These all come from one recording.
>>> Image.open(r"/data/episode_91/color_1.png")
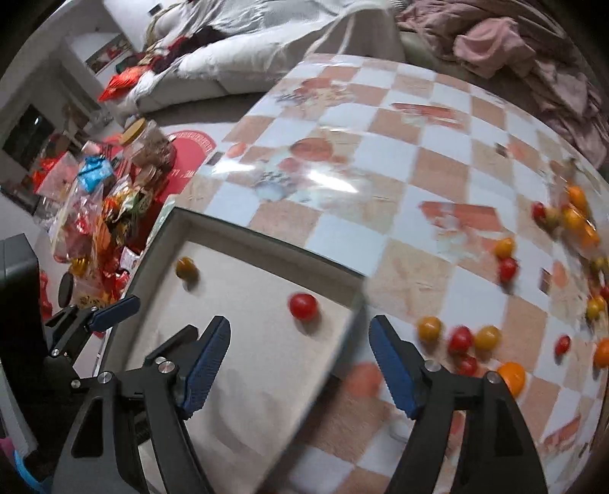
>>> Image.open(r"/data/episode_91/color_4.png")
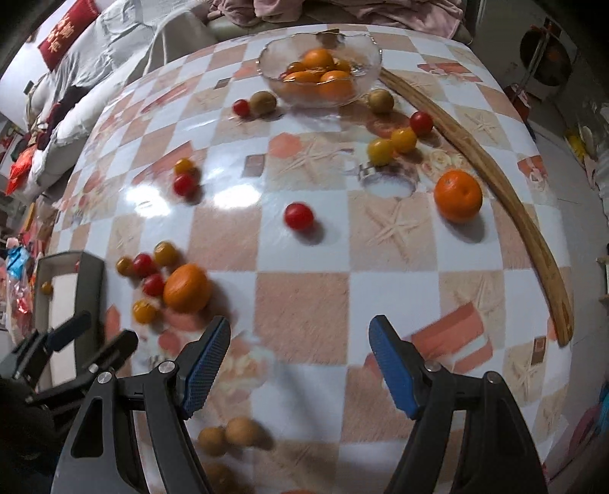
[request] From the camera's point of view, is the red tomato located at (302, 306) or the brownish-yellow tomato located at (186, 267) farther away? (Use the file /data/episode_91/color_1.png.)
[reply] The brownish-yellow tomato.
